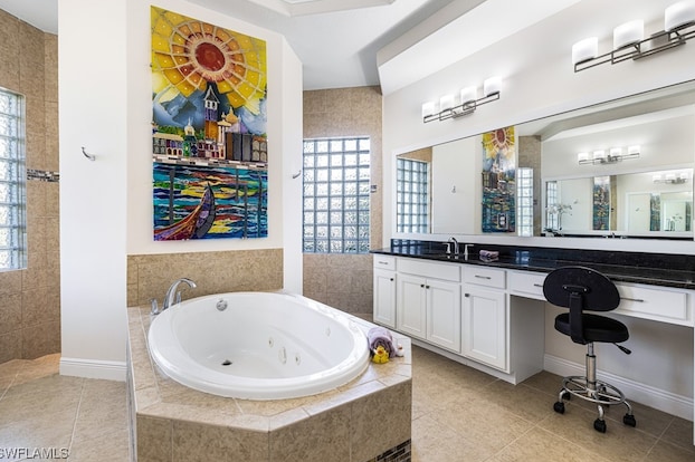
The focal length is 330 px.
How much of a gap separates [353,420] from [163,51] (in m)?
2.75

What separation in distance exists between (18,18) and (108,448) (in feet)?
10.9

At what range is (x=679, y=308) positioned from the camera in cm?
156

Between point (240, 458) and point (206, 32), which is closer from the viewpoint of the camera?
point (240, 458)

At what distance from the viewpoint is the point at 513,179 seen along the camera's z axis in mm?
2652

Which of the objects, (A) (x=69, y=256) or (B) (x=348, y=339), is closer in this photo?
(B) (x=348, y=339)

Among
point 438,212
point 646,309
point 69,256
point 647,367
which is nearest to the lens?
point 646,309

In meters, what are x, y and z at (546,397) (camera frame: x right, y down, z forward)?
(1.31, 1.10, 2.15)

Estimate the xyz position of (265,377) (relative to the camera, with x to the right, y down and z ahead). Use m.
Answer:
(-0.54, 0.97, 2.17)

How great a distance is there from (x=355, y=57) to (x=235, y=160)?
165cm

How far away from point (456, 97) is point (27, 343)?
14.0 feet

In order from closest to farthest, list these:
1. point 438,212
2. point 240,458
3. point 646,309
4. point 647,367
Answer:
point 240,458 < point 646,309 < point 647,367 < point 438,212

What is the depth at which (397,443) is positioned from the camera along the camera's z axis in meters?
1.30

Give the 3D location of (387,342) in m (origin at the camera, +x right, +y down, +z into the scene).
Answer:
(0.19, 0.52, 1.53)

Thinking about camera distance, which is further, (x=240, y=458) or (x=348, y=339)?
(x=348, y=339)

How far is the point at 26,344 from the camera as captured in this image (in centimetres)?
269

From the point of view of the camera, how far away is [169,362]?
4.53ft

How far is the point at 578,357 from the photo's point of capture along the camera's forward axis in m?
2.36

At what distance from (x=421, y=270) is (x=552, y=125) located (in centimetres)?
149

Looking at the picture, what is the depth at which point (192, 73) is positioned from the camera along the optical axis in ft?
8.27

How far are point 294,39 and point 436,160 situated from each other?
1.76m

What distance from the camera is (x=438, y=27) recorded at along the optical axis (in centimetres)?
253

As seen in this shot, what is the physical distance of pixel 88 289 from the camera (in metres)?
2.41
